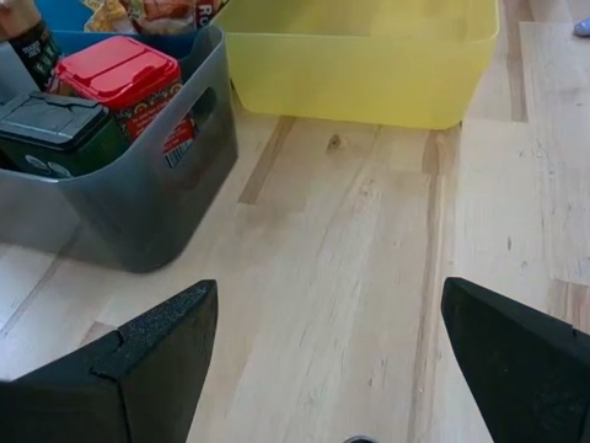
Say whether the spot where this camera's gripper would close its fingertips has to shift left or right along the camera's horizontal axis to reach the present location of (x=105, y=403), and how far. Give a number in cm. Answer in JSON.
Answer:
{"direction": "left", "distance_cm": 3.7}

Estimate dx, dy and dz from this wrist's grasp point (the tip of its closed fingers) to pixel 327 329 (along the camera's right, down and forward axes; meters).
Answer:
(0.006, 0.032, 0.083)

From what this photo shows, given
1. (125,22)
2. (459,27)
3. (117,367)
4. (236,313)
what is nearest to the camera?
(117,367)

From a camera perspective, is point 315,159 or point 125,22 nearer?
point 315,159

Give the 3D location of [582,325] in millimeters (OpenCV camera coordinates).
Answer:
(132, 48, 180)

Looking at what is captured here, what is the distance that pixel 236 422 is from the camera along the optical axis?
16.8cm

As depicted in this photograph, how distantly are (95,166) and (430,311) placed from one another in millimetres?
175

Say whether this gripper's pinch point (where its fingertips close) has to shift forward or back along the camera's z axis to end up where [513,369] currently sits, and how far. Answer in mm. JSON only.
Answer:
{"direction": "back", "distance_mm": 33}

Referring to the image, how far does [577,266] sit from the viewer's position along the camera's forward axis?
0.655 ft

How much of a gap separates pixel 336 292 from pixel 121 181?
115 millimetres

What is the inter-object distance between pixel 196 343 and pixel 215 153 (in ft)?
0.560

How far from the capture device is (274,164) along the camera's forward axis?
0.272m

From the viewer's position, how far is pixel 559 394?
0.213 ft

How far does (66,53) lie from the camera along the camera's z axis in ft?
0.952

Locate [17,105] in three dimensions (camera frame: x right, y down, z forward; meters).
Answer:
(-0.133, -0.056, 0.189)

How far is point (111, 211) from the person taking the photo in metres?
0.179

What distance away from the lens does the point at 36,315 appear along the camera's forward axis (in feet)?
0.698

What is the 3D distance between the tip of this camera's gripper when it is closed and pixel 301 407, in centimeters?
8.5

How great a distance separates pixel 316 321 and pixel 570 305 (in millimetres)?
121

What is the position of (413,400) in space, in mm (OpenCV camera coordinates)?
(50, 76, 167)

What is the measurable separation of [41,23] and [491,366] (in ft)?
0.968

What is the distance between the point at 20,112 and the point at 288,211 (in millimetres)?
145

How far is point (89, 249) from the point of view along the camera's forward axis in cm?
21.2

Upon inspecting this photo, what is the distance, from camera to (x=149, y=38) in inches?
10.55

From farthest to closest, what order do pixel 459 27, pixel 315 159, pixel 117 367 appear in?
pixel 459 27
pixel 315 159
pixel 117 367

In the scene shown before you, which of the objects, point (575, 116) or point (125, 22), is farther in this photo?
point (125, 22)

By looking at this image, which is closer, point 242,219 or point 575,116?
point 242,219
